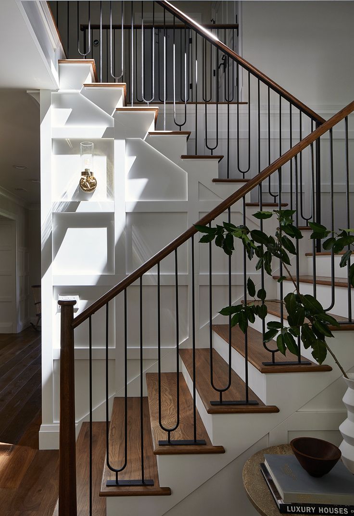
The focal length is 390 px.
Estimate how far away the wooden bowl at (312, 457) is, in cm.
162.9
